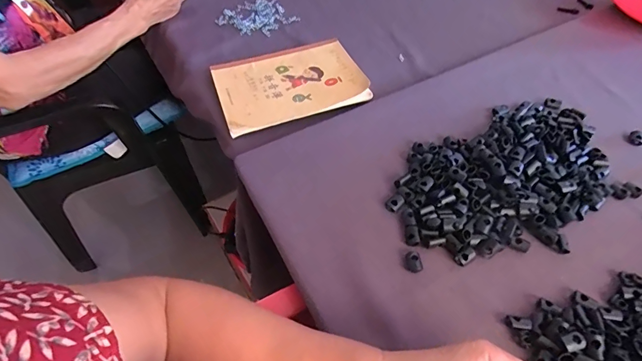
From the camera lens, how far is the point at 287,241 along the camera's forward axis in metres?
0.41

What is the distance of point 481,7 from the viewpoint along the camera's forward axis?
2.394 ft

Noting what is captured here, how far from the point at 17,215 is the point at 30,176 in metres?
0.73

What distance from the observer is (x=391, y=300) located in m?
0.37

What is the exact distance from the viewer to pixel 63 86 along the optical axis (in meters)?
0.57

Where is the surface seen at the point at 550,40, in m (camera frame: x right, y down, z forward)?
(0.369, -0.225, 0.605)

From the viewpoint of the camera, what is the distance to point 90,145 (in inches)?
28.77

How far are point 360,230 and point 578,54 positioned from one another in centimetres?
47.4

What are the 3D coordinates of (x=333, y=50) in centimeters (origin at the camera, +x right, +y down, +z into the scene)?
(2.1, -21.0, 60.6)

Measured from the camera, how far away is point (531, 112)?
1.656 ft

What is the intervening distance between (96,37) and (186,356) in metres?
0.51

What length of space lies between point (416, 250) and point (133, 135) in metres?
0.59

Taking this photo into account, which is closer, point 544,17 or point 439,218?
point 439,218

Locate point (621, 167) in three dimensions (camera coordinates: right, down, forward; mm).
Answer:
(373, -16, 467)

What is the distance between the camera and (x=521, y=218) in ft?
1.35

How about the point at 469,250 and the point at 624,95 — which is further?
the point at 624,95

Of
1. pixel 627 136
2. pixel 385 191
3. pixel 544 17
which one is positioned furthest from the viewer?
pixel 544 17

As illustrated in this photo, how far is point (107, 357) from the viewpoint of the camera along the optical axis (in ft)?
0.69

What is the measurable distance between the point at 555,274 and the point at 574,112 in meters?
0.25

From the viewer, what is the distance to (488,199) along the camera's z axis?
421 mm

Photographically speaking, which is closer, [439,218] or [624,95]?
[439,218]

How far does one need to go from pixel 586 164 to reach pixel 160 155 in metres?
0.73

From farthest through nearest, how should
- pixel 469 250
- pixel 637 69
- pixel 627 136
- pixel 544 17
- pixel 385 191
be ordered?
1. pixel 544 17
2. pixel 637 69
3. pixel 627 136
4. pixel 385 191
5. pixel 469 250
